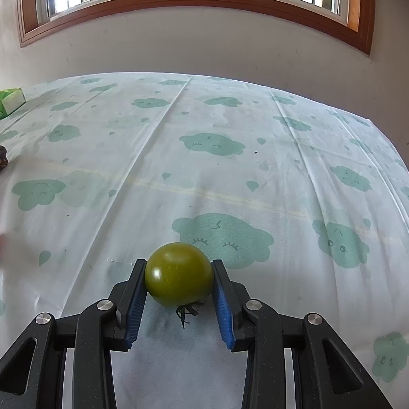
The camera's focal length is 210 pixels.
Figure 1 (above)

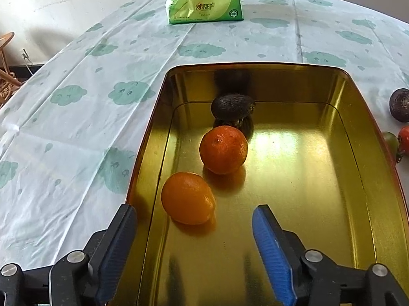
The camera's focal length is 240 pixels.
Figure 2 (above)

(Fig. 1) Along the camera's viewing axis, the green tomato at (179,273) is 9.8 cm out.
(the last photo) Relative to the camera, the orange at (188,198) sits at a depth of 15.9 cm.
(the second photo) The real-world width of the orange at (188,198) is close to 3.7 cm.
